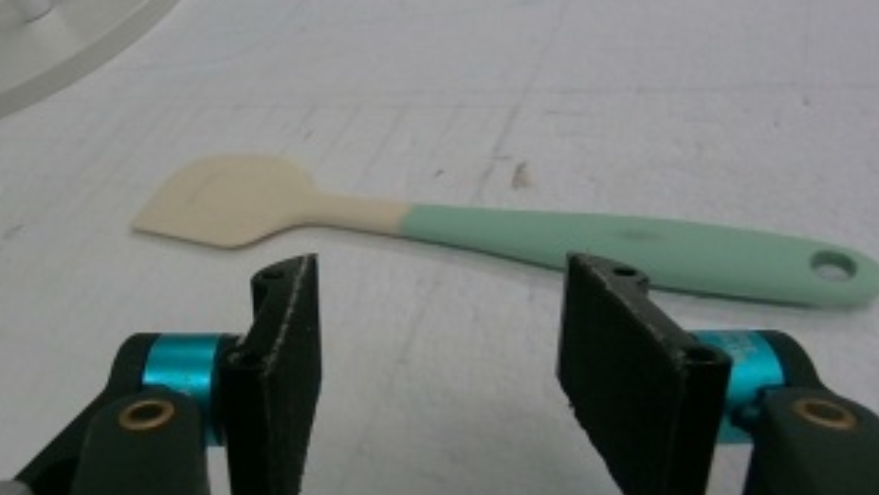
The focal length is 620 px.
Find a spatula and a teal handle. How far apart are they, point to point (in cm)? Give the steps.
Spatula: at (228, 200), depth ≈ 20.7 cm
Teal handle: at (698, 260), depth ≈ 13.1 cm
Offset in the image plane ≈ 12.0 cm
Depth offset = 20.7 - 13.1 = 7.6 cm
Straight-line distance = sqrt(offset in the image plane^2 + depth offset^2) = sqrt(12.0^2 + 7.6^2) = 14.2 cm
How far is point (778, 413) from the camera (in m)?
0.065
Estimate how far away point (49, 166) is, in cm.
27.1
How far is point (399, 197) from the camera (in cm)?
18.4
